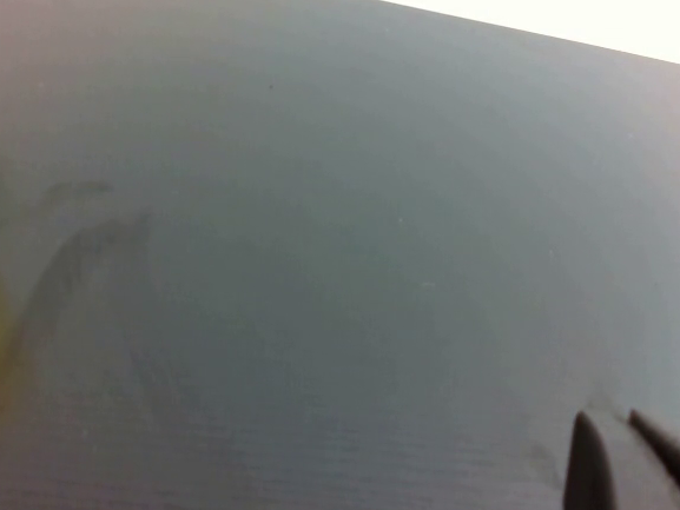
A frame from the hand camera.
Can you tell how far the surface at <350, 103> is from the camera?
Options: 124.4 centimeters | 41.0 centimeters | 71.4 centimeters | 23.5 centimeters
41.0 centimeters
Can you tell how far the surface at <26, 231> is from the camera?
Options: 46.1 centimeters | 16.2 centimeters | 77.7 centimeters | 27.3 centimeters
27.3 centimeters
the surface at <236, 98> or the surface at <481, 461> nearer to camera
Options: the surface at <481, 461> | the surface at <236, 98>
the surface at <481, 461>
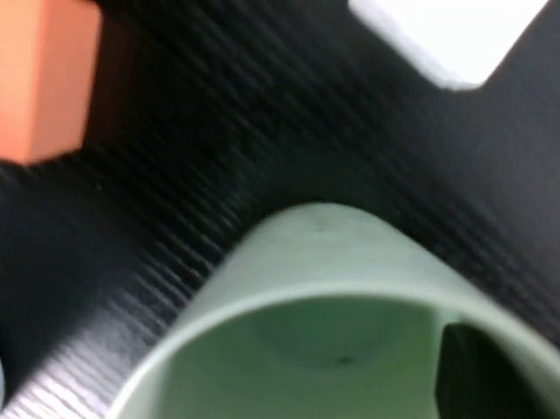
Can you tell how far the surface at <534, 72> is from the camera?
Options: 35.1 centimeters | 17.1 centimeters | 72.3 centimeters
17.1 centimeters
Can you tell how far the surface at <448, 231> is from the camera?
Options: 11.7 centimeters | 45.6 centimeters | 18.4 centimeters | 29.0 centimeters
18.4 centimeters
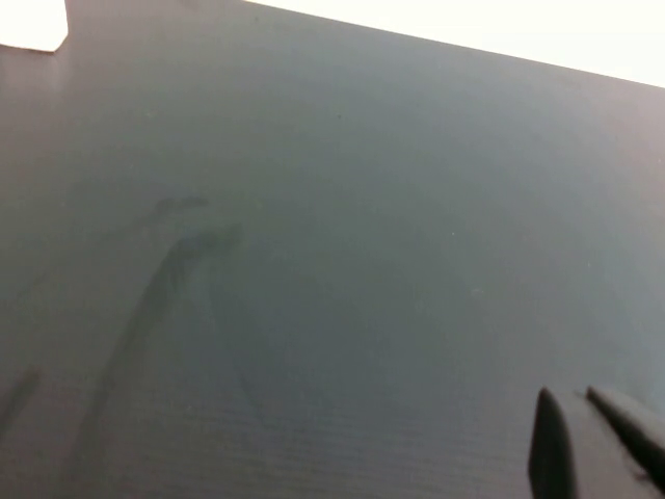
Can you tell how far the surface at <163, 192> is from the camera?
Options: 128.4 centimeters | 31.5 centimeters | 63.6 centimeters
31.5 centimeters
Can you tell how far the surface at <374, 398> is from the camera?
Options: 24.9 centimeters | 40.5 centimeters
24.9 centimeters
